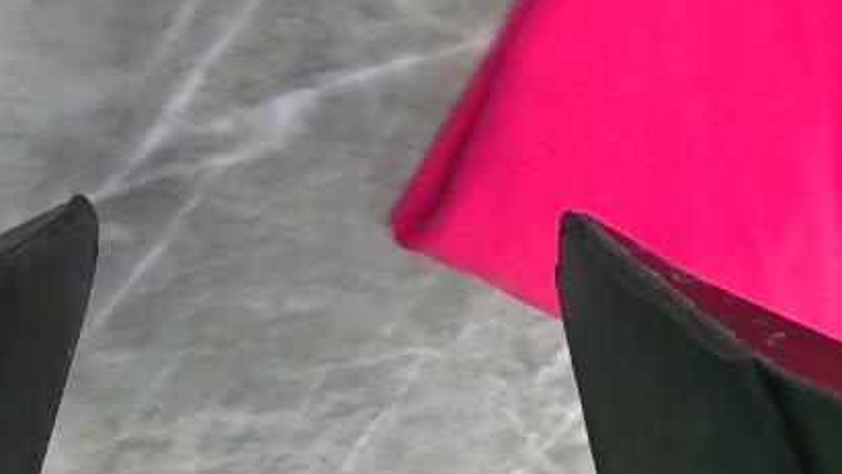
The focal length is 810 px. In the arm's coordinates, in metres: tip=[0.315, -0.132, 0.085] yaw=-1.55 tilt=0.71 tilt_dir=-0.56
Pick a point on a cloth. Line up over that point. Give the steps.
Cloth: at (748, 64)
Where the gripper would land: (216, 118)
Gap right in the image ~ 0.178 m
Gap up in the image ~ 0.004 m
Image right, in the arm's axes = (cos(yaw), sin(yaw)) = (cos(-1.55), sin(-1.55)) = (0.021, -1.000)
Image up, in the arm's axes = (-sin(yaw), cos(yaw)) = (1.000, 0.021)
Move = gap right * image right + gap up * image up = 0.178 * (0.021, -1.000) + 0.004 * (1.000, 0.021) = (0.008, -0.178) m
Target = tip + move = (0.315, -0.132) + (0.008, -0.178) = (0.323, -0.310) m
Distance to move = sqrt(0.008**2 + (-0.178)**2) = 0.178 m
Lined up before the move (within 0.02 m)? 0.178 >= 0.02, so no
